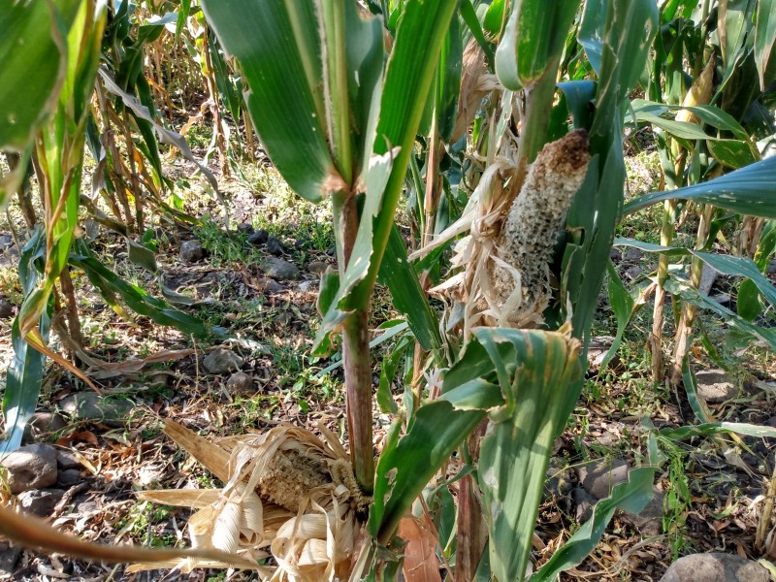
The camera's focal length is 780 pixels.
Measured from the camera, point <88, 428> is 48.6 inches away.
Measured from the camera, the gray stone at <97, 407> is 49.1 inches away.
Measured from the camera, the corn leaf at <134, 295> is 49.2 inches away.
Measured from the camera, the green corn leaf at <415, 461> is 24.0 inches away.
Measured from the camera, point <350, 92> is 22.2 inches away.
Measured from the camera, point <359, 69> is 22.0 inches away.
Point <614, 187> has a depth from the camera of 23.4 inches.
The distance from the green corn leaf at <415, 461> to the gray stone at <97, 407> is 31.7 inches.
